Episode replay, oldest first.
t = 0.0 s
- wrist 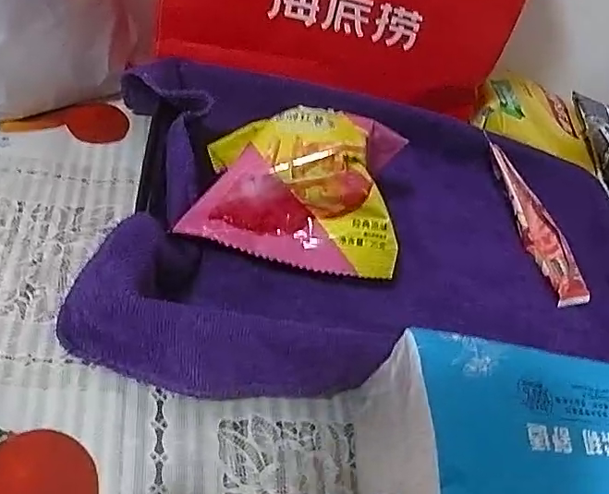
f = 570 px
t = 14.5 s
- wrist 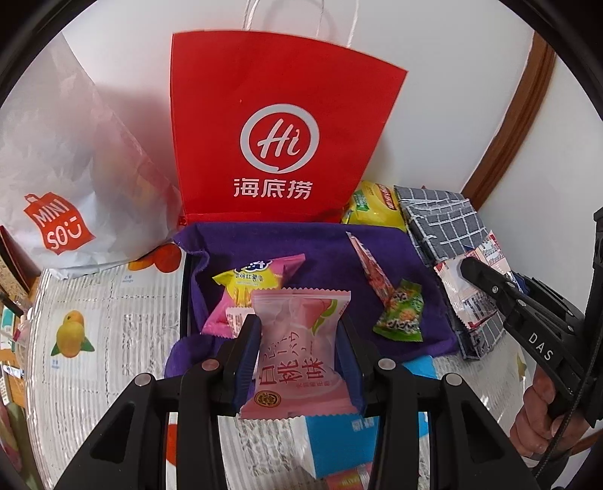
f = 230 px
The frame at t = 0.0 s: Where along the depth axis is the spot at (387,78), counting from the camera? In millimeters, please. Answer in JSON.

{"result_mm": 368}

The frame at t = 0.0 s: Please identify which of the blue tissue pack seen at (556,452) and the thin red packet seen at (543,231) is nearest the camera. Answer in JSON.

{"result": "blue tissue pack"}

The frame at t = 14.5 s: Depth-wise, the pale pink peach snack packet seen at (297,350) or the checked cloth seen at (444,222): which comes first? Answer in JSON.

{"result": "pale pink peach snack packet"}

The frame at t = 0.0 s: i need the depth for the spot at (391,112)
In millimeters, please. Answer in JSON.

{"result_mm": 375}

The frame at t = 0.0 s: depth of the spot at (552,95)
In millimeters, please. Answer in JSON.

{"result_mm": 478}

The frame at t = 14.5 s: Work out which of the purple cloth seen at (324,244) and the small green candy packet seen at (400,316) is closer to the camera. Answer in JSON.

{"result": "small green candy packet"}

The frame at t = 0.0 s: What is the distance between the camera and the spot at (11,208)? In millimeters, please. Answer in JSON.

{"result_mm": 263}

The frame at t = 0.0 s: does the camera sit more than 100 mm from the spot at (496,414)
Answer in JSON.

{"result": true}

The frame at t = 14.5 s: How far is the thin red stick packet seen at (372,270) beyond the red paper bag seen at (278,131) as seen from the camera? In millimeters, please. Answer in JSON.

{"result_mm": 103}

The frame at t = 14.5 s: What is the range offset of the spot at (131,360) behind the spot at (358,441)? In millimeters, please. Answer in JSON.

{"result_mm": 46}

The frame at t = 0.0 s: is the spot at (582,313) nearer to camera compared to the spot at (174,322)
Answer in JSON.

{"result": false}

